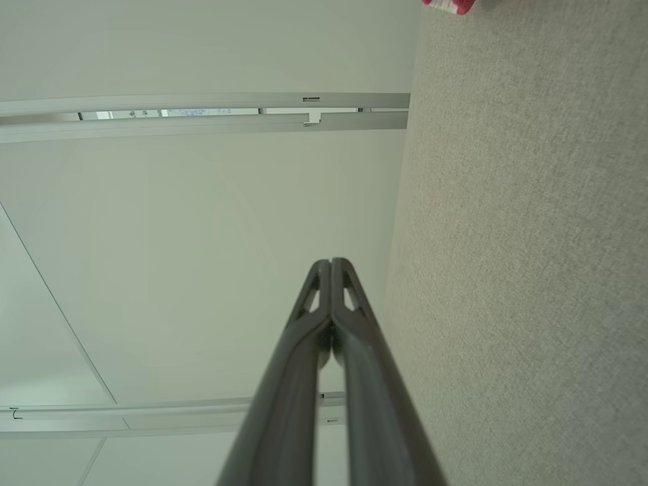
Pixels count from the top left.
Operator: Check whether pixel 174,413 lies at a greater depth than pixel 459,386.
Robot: Yes
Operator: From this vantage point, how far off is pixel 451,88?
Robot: 0.280m
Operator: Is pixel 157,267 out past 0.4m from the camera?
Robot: Yes
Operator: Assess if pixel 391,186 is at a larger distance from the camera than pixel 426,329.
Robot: Yes
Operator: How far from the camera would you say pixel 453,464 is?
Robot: 0.313m
